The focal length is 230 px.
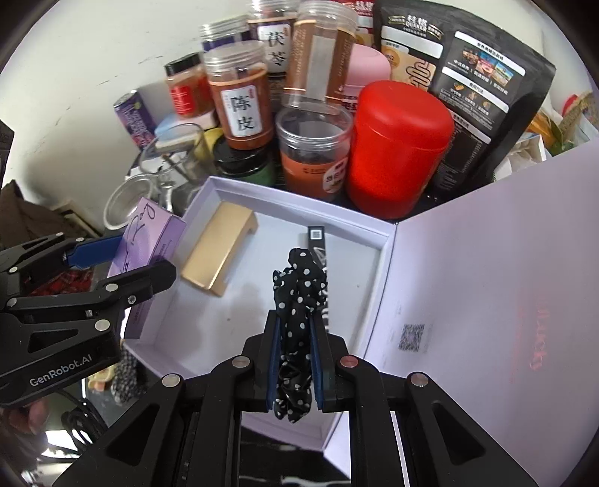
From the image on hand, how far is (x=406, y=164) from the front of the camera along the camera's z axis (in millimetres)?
189

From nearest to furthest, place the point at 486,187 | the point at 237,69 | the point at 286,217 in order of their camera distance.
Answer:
the point at 486,187, the point at 237,69, the point at 286,217

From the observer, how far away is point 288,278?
0.383 ft

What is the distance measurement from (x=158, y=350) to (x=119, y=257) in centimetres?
15.2

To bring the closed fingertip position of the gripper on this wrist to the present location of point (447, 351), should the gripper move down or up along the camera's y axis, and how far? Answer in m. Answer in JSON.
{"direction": "down", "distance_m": 0.019}

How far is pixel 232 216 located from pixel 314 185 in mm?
101

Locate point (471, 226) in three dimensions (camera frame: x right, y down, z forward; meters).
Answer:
(0.122, -0.020, 0.125)

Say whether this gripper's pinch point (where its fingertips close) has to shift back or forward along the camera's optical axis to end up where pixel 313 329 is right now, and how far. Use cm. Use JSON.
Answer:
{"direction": "back", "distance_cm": 3.1}

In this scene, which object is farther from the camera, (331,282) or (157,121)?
(157,121)

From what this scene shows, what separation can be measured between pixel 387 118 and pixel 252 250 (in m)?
0.204

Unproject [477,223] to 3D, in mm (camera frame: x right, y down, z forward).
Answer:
(125, -22, 121)

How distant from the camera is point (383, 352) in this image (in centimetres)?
15.1

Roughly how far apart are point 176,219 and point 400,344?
0.168 metres

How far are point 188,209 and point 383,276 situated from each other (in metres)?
0.217

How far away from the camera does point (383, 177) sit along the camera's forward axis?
218 millimetres

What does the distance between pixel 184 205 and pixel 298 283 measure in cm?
20.1

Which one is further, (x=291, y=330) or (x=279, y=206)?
(x=279, y=206)

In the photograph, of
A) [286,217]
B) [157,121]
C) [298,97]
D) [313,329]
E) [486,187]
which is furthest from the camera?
[157,121]

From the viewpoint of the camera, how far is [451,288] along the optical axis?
0.123 metres

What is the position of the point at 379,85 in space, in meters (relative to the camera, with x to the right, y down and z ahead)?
(0.083, -0.167, 0.170)

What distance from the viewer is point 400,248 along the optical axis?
0.193 meters

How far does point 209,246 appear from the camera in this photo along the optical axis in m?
0.236

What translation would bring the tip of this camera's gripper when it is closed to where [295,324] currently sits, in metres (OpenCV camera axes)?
(-0.001, -0.003, -0.020)

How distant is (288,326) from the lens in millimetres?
110

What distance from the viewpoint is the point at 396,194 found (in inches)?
9.11

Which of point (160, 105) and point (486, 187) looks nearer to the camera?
point (486, 187)

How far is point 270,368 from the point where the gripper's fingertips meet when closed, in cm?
5.7
